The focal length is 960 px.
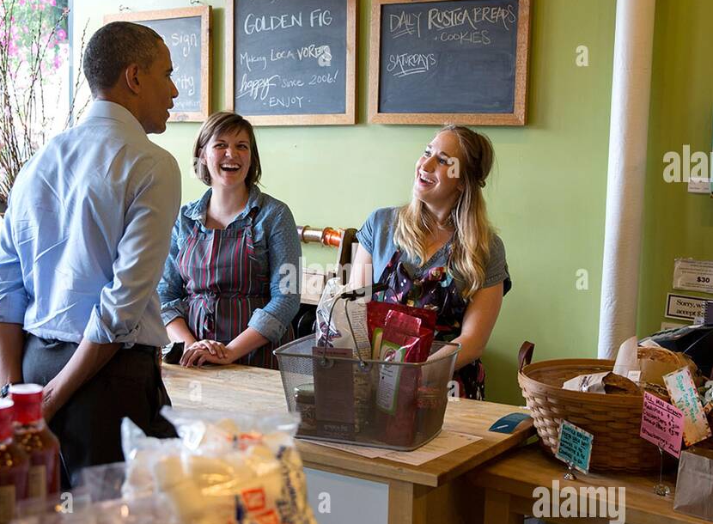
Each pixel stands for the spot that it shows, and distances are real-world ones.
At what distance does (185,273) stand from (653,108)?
1.73m

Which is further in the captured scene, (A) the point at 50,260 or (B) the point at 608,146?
(B) the point at 608,146

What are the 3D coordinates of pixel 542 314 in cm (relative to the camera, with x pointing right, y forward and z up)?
(71, 372, -20)

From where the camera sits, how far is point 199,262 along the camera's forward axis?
3077 mm

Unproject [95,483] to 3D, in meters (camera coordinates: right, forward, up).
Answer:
(-0.27, 0.99, -0.23)

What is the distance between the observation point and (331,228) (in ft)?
13.5

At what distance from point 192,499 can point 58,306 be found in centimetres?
117

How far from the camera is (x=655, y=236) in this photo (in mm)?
3469

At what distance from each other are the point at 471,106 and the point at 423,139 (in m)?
0.25

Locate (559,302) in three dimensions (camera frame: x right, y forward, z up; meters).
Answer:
(0.77, 3.67, -0.16)

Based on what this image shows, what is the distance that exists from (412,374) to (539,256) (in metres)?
1.93

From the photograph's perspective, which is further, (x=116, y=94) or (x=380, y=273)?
(x=380, y=273)

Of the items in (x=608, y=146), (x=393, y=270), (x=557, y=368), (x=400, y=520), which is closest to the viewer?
(x=400, y=520)

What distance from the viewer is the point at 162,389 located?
210 cm

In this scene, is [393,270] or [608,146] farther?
[608,146]

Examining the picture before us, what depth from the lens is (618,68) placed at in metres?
3.39

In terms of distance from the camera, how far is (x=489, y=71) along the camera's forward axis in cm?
376

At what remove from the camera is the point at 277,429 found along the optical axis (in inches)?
42.9

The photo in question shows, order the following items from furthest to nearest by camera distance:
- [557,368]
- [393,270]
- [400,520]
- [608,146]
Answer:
[608,146]
[393,270]
[557,368]
[400,520]

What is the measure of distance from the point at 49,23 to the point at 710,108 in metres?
3.45

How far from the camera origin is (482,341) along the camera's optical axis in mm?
2832

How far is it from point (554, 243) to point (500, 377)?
0.58 meters

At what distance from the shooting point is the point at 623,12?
3.38 metres
